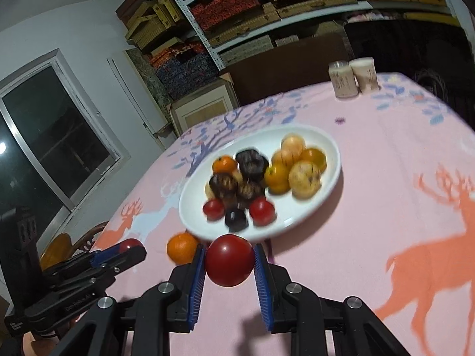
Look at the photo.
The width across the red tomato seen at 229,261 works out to 1.1 inches.
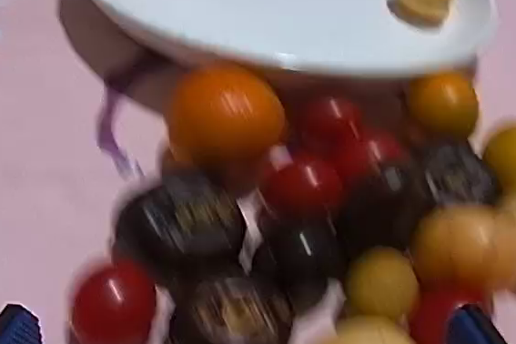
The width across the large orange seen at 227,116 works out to 1.8 inches.
